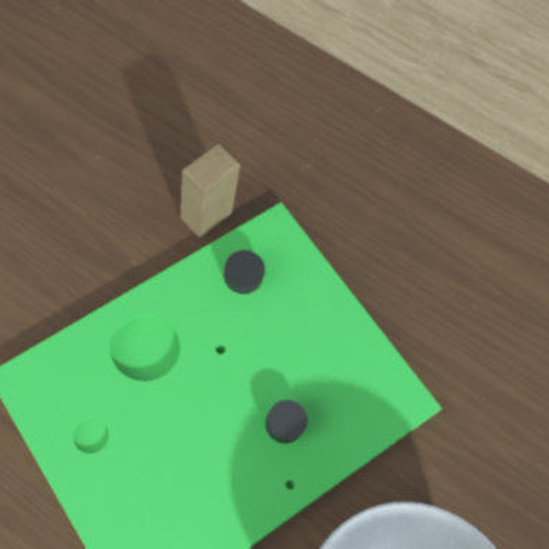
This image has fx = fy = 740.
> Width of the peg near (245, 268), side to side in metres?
0.024
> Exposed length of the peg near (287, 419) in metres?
0.013
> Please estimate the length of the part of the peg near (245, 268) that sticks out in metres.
0.011
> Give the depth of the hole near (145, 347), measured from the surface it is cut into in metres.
0.006
